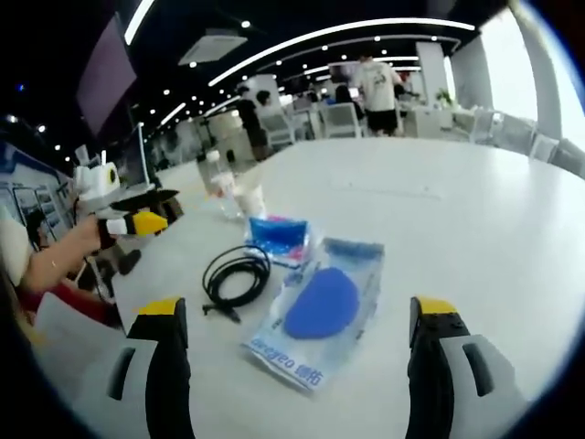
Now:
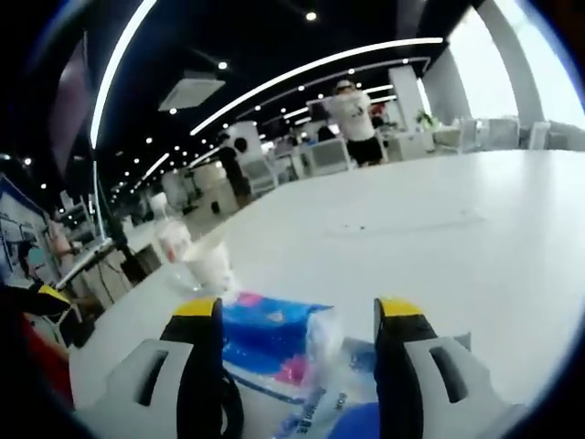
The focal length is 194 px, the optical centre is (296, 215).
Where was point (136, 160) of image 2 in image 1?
[152, 111]
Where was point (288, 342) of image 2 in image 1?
[295, 237]
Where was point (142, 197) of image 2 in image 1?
[155, 145]
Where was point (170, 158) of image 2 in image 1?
[186, 108]
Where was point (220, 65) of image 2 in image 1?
[243, 24]
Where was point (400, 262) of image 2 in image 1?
[366, 209]
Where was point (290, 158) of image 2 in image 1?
[307, 114]
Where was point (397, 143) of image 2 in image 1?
[413, 115]
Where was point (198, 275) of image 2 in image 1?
[242, 205]
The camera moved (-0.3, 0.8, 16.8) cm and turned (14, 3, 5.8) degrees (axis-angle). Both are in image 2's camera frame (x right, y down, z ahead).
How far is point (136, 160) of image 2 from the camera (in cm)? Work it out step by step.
Match in image 1: (152, 111)
Lens distortion: too large to triangulate
Estimated depth ≈ 381.7 cm
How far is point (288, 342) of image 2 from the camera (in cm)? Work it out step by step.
Match in image 1: (295, 237)
Lens distortion: too large to triangulate
Estimated depth ≈ 13.1 cm
